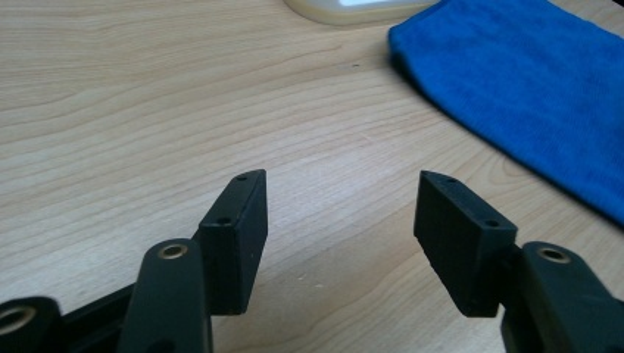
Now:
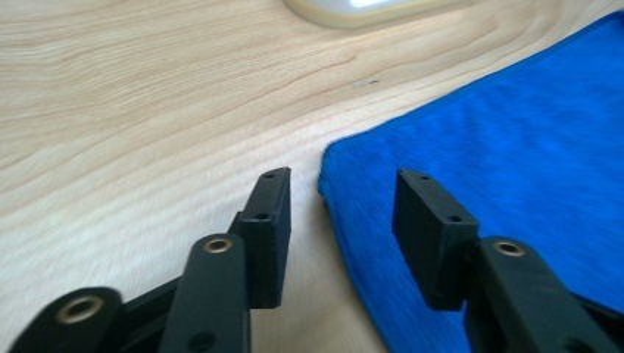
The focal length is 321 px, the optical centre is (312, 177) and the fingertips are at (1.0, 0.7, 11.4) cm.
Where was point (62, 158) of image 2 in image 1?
[101, 98]
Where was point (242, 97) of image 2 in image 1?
[246, 68]
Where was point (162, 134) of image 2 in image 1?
[182, 88]
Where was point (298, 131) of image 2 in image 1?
[290, 95]
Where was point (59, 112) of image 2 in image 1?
[98, 66]
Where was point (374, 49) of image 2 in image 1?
[357, 41]
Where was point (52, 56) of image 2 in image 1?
[92, 25]
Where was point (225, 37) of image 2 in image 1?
[234, 23]
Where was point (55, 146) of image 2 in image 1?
[97, 89]
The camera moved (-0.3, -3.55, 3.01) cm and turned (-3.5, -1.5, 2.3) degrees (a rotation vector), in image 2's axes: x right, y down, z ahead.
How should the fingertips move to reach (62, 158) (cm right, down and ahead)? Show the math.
In image 1: (101, 98)
Lens distortion: small
Corrected for the turn = (101, 98) rotated by (3.5, 1.5, -2.3) degrees = (106, 87)
Parallax in y = 87 - 158 = -71 px
Pixels from centre = 87 - 177 = -90 px
Depth = (focal length × move down - pixels from centre × move ahead) / parallax = (321 × (-3.55) - (-90) × 3.01) / (-71) = (-1139.55 - (-270.9)) / (-71) = -868.65 / (-71) = 12.2 cm
Right of the camera = (x - centre x) × depth / focal length = (62 - 312) × 12.2 / 321 = -9.5 cm
Down from the camera = (y - centre y) × depth / focal length = (158 - 177) × 12.2 / 321 = -0.7 cm
From the fingertips = (right, down, depth) - fingertips = (-9.5, -0.7, 12.2) - (1.0, 0.7, 11.4) = (-10.5, -1.4, 0.8) cm
Between the fingers? no
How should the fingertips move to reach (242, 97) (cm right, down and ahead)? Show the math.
In image 1: (246, 68)
Lens distortion: small
Corrected for the turn = (246, 68) rotated by (3.5, 1.5, -2.3) degrees = (249, 49)
Parallax in y = 49 - 97 = -48 px
Pixels from centre = 49 - 177 = -128 px
Depth = (focal length × move down - pixels from centre × move ahead) / parallax = (321 × (-3.55) - (-128) × 3.01) / (-48) = (-1139.55 - (-385.28)) / (-48) = -754.27 / (-48) = 15.7 cm
Right of the camera = (x - centre x) × depth / focal length = (242 - 312) × 15.7 / 321 = -3.4 cm
Down from the camera = (y - centre y) × depth / focal length = (97 - 177) × 15.7 / 321 = -3.9 cm
From the fingertips = (right, down, depth) - fingertips = (-3.4, -3.9, 15.7) - (1.0, 0.7, 11.4) = (-4.4, -4.6, 4.3) cm
Between the fingers? no
